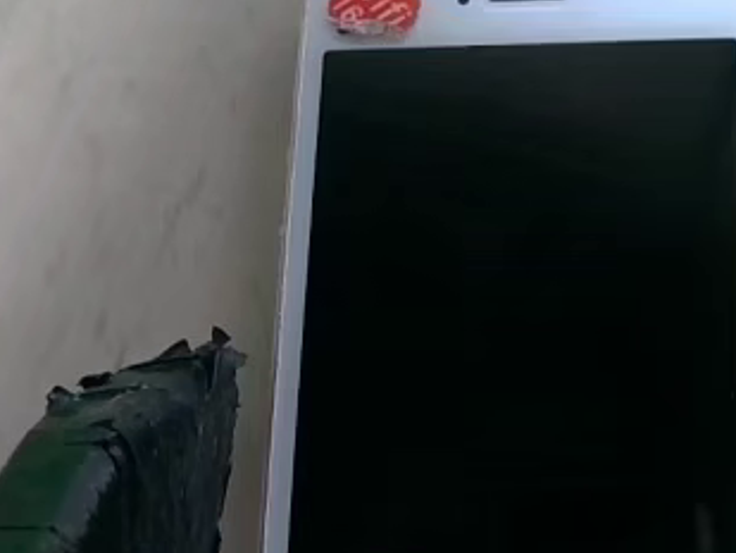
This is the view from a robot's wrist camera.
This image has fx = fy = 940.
depth of pixel (206, 320): 11.7 cm
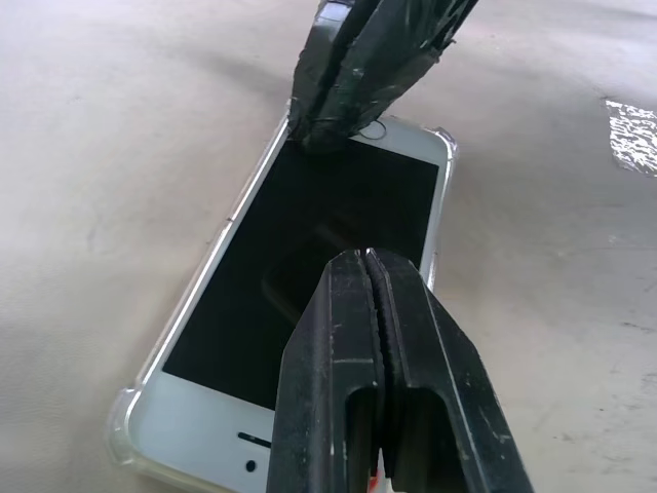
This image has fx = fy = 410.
depth of pixel (226, 260): 10.8 cm
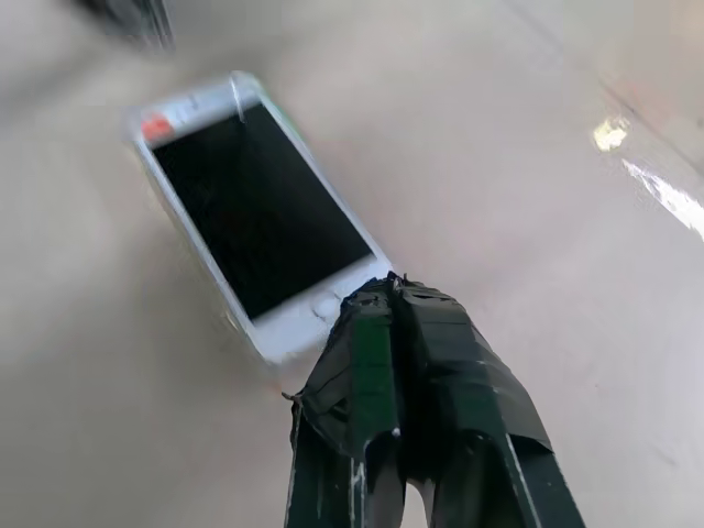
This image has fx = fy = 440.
depth of pixel (563, 286): 17.6 cm
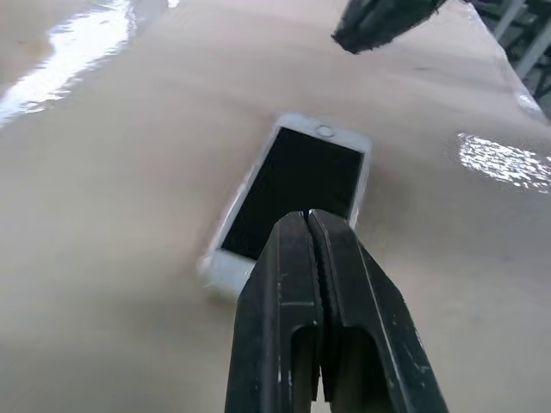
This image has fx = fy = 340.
depth of pixel (391, 204): 18.0 cm
